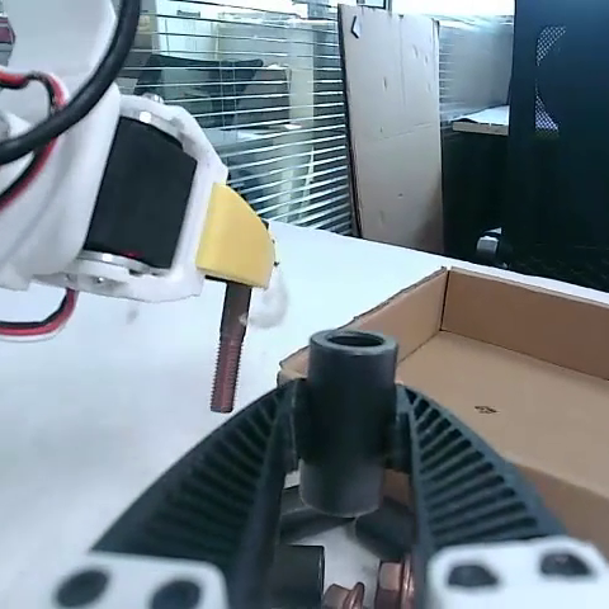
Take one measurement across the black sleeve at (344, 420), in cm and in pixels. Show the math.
Actual span ≈ 4.2 cm
Opposite edges: (342, 518), (346, 329)
Span in pixels = √((346 − 342)² + (518 − 329)²) = 189 px
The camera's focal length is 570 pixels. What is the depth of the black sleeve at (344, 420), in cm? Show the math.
Distance from the camera = focal length × actual span / span in pixels = 570 × 4.2 / 189 = 12.7 cm
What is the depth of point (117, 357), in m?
0.333
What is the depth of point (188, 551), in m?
0.082
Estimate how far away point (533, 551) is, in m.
0.079
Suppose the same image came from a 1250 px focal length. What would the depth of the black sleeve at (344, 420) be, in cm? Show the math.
Distance from the camera = focal length × actual span / span in pixels = 1250 × 4.2 / 189 = 27.8 cm
